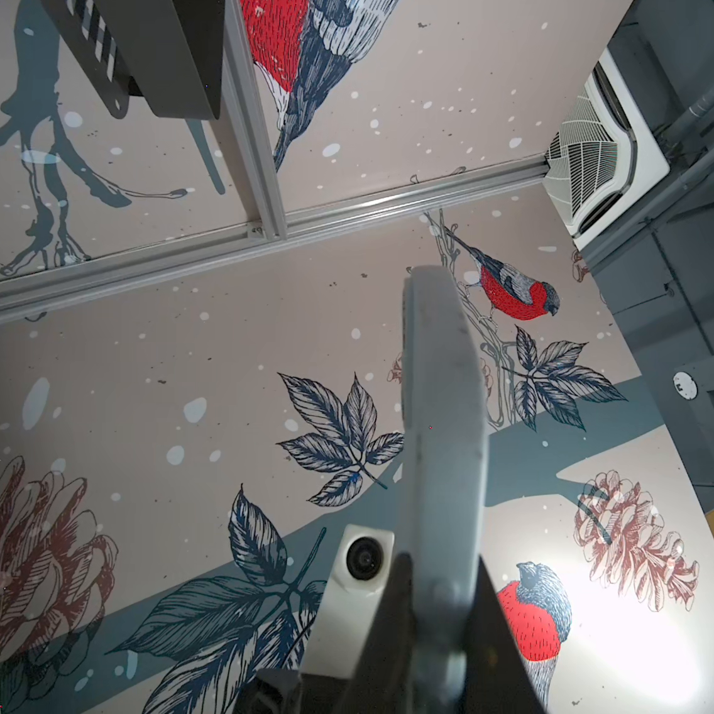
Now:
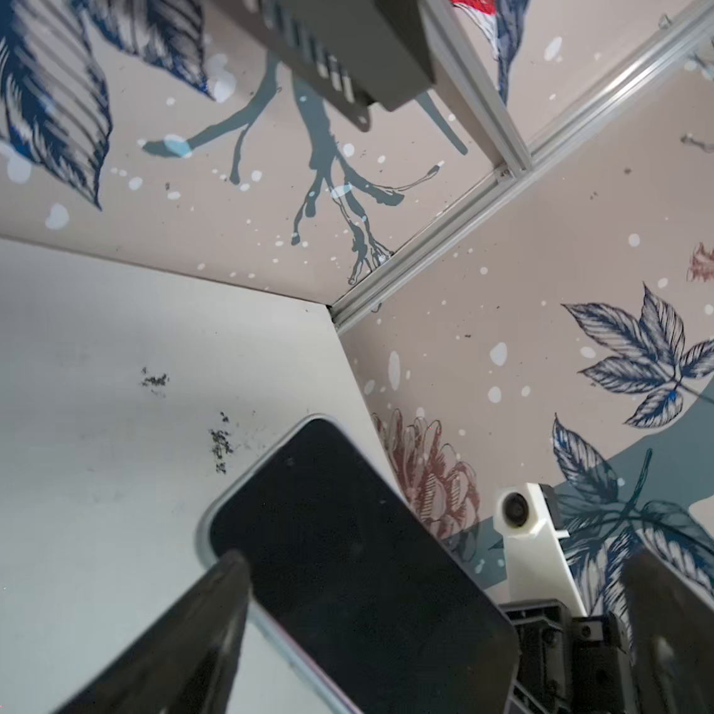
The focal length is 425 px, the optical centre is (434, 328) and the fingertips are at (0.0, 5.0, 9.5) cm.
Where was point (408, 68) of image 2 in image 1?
[193, 86]
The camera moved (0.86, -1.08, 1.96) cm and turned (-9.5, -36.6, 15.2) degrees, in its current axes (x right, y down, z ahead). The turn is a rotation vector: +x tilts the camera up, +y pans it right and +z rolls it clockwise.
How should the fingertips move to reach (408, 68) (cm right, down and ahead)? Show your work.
In image 1: (193, 86)
Lens distortion: small, but non-square pixels can throw off triangulation
Depth by eye ≈ 26.0 cm
Right of the camera ≈ -1.6 cm
Down from the camera ≈ -14.9 cm
Offset = (right, down, depth) - fingertips = (-1.6, -14.9, 26.0) - (0.0, 5.0, 9.5) = (-1.6, -19.9, 16.5) cm
Would closing now pinch that exact spot? no
